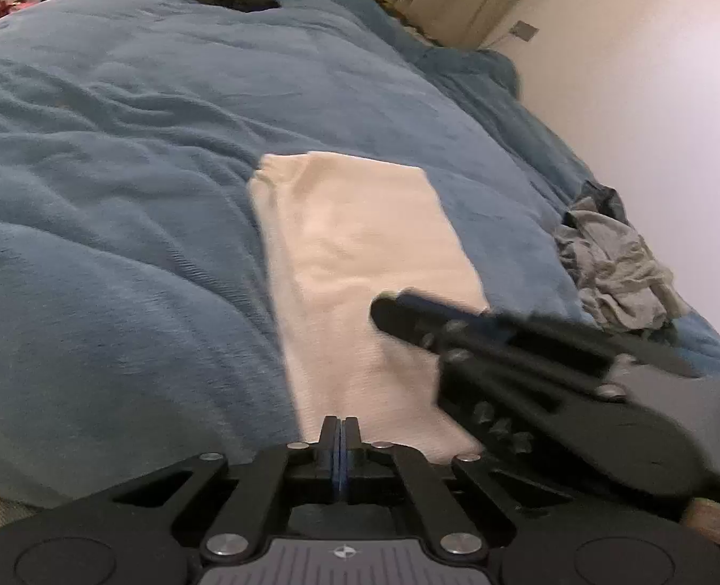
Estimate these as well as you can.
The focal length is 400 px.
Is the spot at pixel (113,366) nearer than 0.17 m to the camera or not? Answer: Yes
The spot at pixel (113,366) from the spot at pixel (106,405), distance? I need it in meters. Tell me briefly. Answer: The distance is about 0.016 m.
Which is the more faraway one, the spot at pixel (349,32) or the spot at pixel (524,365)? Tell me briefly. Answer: The spot at pixel (349,32), it's more distant.
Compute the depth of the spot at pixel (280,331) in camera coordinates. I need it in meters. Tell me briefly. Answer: Estimated at 0.187 m.
